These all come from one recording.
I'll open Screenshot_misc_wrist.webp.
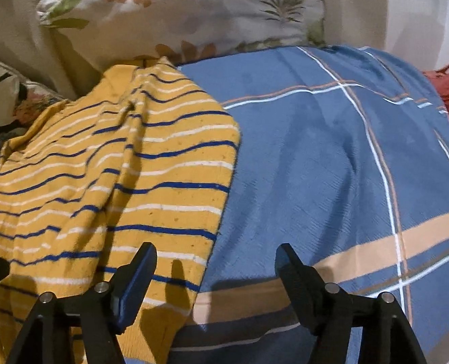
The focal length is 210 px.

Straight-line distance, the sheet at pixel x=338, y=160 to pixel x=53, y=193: 325 millimeters.
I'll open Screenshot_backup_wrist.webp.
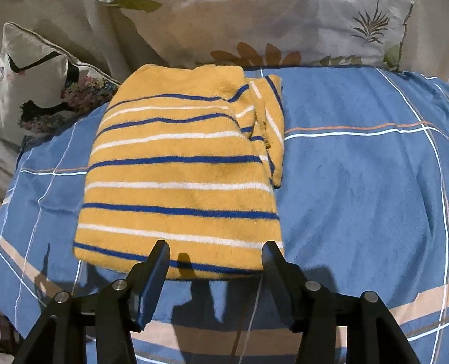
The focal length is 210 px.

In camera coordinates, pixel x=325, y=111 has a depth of 224 millimeters.
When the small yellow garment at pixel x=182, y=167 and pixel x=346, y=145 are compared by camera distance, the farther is pixel x=346, y=145.
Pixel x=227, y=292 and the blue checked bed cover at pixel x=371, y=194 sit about 160 millimeters from each other.
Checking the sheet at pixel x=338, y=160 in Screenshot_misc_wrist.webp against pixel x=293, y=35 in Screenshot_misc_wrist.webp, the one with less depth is the sheet at pixel x=338, y=160 in Screenshot_misc_wrist.webp.
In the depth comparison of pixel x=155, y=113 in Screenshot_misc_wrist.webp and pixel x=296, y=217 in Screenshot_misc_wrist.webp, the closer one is pixel x=296, y=217 in Screenshot_misc_wrist.webp.
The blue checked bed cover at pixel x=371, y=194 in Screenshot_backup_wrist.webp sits 163 millimeters from the camera.
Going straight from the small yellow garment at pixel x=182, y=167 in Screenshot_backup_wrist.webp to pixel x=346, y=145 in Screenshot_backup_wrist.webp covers 170 millimeters.
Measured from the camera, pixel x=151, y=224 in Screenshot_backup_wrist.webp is 153 millimeters away.
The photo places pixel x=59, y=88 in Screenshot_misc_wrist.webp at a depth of 333 millimeters.
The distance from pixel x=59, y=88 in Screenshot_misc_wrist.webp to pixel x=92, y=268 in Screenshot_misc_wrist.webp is 448 millimeters.
